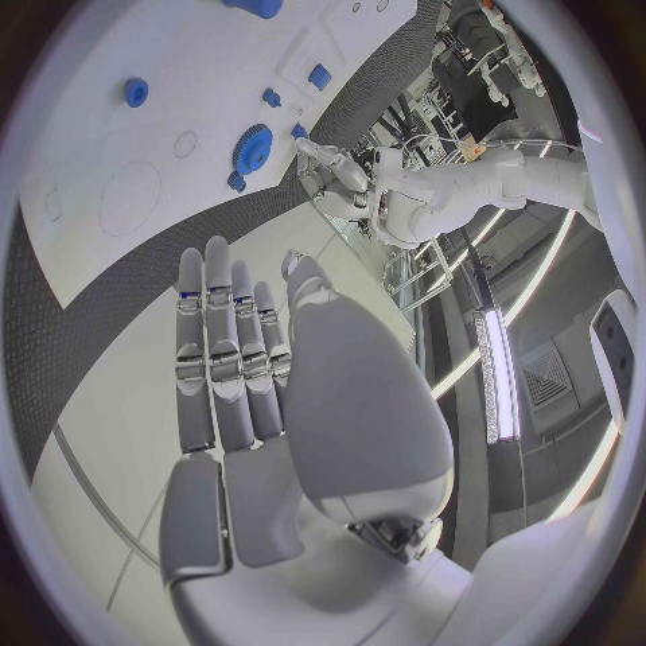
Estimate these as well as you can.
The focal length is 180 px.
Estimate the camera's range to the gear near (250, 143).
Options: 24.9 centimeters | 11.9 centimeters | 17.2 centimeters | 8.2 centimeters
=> 17.2 centimeters
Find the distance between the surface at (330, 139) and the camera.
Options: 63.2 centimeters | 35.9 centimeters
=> 35.9 centimeters
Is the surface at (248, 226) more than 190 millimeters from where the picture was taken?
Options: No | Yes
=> Yes
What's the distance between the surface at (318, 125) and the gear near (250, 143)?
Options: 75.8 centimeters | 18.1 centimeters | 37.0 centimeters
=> 18.1 centimeters
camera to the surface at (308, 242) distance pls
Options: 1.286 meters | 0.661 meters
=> 1.286 meters
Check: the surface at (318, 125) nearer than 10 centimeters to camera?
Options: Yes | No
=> No
